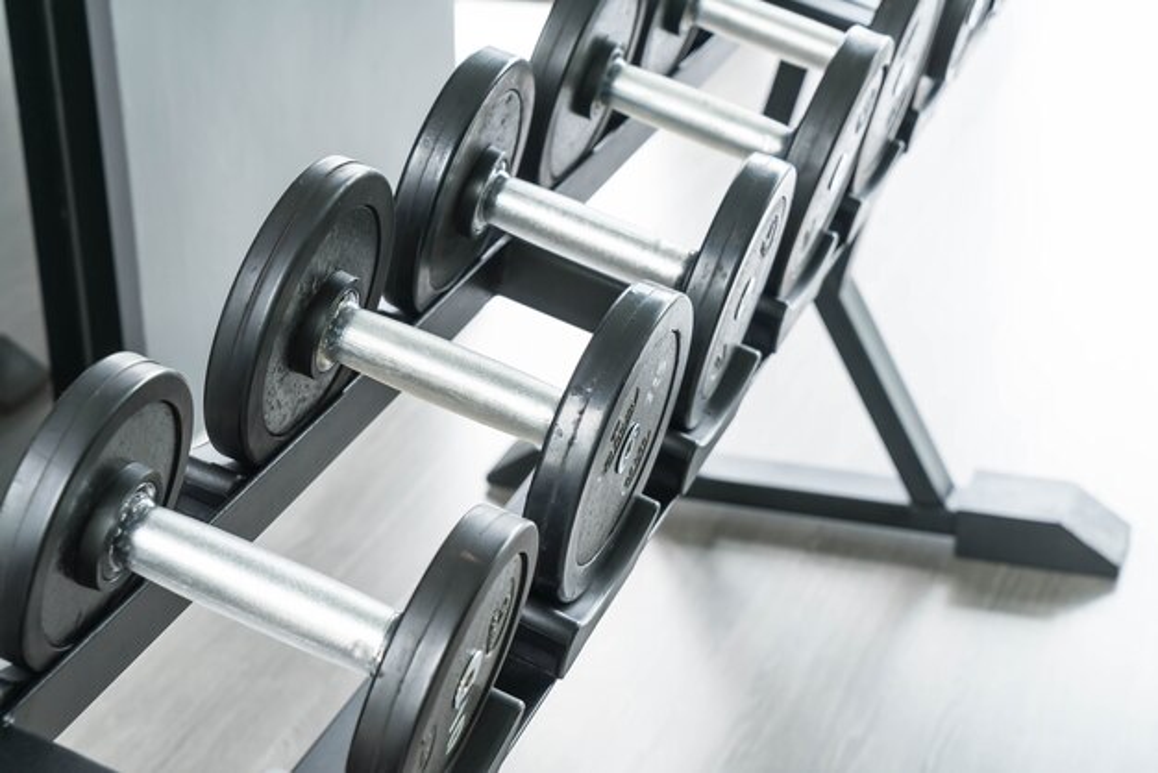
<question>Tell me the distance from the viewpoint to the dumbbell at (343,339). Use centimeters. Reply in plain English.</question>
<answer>The dumbbell at (343,339) is at a depth of 153.7 centimeters.</answer>
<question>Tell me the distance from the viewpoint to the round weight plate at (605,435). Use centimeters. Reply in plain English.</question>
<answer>The round weight plate at (605,435) is at a depth of 144.0 centimeters.</answer>
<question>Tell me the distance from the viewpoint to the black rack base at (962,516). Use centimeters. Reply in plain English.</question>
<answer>The black rack base at (962,516) is at a depth of 237.6 centimeters.</answer>
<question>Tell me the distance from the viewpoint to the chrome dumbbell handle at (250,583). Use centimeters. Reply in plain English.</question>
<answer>The chrome dumbbell handle at (250,583) is at a depth of 138.8 centimeters.</answer>
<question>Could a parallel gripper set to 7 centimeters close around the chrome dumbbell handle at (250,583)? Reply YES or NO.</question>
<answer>YES</answer>
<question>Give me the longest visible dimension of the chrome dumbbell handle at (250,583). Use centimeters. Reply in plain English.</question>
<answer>The length of the chrome dumbbell handle at (250,583) is about 14.5 centimeters.</answer>
